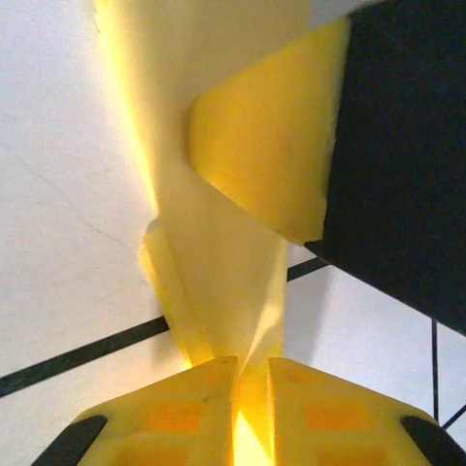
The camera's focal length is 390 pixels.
Pulling the black block at <442, 165> toward the side edge of the photo it's farthest from: left or right?
Options: right | left
left
After a quarter turn to the right, which edge would the black block at <442, 165> be closer to, the top or bottom?
Options: top | bottom
bottom
